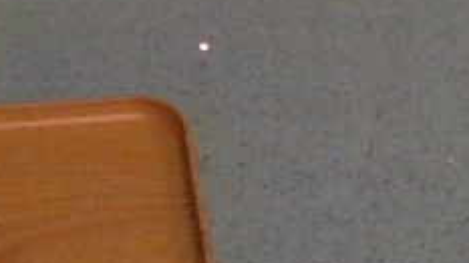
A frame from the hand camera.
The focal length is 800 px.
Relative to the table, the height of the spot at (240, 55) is 0.0 centimetres.
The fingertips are 23.5 centimetres off the table.
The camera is 30.8 centimetres above the table.
